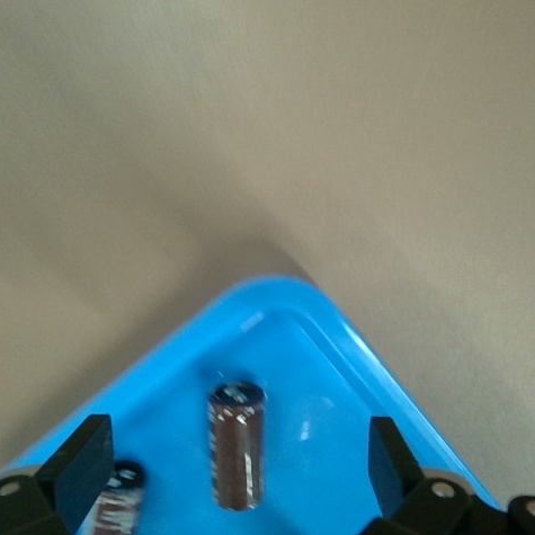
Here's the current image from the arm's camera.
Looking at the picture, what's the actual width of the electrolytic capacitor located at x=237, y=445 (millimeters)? 28mm
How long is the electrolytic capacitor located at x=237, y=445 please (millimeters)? 65mm
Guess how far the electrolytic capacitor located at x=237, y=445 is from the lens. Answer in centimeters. 21.9cm
